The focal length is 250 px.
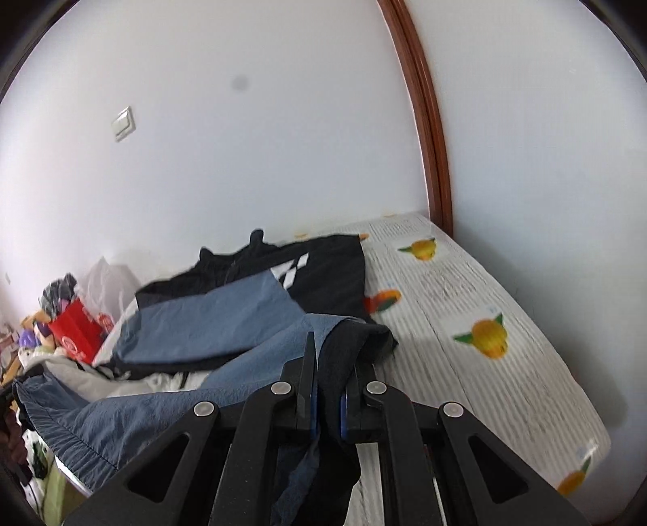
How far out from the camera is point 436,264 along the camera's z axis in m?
0.422

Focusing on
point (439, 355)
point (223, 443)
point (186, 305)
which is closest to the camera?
point (223, 443)

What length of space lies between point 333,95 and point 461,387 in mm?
655

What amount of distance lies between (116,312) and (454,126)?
1137 millimetres

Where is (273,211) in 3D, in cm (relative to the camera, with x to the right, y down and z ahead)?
(-14.6, -17.2, 65.2)

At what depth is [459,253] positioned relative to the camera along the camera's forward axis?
16.86 inches

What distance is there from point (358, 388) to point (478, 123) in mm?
509

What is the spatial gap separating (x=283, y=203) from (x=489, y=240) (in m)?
0.521

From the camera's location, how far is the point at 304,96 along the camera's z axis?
50.8 cm

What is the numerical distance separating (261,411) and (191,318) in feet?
1.368

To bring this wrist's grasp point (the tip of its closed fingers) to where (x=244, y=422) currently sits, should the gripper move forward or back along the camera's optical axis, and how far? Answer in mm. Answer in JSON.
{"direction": "back", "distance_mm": 71}

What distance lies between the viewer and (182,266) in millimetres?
700

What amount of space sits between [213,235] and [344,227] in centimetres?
37.5

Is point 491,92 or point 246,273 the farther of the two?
point 246,273

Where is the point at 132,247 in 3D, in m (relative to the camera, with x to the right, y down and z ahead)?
(-0.654, -0.093, 0.646)

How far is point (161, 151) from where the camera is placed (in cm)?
52.2

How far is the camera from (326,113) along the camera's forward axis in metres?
0.536

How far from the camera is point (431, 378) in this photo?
245 mm

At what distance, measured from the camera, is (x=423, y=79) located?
439 mm

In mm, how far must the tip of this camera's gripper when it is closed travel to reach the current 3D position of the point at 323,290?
265

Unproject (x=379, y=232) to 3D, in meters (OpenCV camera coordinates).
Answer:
(0.123, -0.101, 0.586)

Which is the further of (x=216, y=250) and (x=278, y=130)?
(x=216, y=250)

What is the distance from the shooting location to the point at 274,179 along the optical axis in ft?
2.005

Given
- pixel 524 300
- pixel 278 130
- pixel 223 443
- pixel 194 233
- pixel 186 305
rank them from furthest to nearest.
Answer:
pixel 194 233 > pixel 278 130 > pixel 186 305 > pixel 524 300 > pixel 223 443

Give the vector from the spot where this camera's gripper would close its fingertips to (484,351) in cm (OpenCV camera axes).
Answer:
(18.9, 5.6, 12.1)

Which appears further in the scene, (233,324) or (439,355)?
(233,324)

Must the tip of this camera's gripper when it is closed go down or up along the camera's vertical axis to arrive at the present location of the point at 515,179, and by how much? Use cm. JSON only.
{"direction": "up", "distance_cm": 19.8}
